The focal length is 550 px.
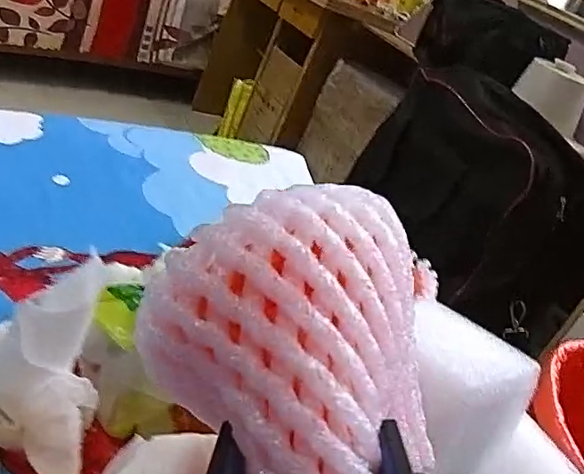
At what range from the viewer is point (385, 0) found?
180.5cm

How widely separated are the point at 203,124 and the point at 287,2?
2.441ft

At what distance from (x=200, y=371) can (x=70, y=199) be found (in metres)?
0.31

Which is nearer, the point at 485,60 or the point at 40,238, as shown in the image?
the point at 40,238

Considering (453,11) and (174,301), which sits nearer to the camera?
(174,301)

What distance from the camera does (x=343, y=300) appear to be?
0.11 metres

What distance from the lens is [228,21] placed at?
2126 mm

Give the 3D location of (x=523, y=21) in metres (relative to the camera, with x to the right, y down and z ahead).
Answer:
(0.480, -0.471, 1.031)

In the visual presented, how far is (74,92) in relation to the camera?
2094 millimetres

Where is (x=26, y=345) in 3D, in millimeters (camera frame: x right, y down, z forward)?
(-88, 34, 164)

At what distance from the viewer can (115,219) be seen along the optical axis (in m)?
0.38

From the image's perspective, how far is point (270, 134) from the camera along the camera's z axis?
1705 mm

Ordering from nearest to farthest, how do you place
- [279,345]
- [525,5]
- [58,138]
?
[279,345] → [58,138] → [525,5]

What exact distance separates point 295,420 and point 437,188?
88.2 centimetres

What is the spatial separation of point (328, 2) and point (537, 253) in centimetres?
94.5

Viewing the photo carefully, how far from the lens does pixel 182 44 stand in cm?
218.0

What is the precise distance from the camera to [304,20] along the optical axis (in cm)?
156.4

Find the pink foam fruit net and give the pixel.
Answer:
(291, 359)
